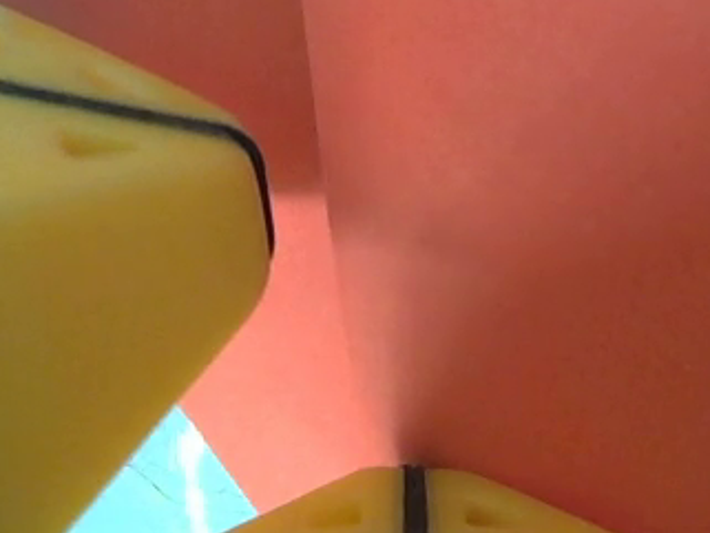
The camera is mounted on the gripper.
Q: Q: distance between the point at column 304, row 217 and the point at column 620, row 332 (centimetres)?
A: about 3.4 centimetres
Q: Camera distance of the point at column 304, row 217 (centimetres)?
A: about 9.0 centimetres
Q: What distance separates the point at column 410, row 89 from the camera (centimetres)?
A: about 7.4 centimetres
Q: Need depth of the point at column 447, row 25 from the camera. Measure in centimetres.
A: about 6.8 centimetres
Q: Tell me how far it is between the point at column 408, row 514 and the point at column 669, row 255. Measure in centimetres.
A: about 3.3 centimetres
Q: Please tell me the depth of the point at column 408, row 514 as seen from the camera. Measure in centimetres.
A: about 8.0 centimetres
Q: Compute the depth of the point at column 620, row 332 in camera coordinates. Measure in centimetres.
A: about 7.1 centimetres
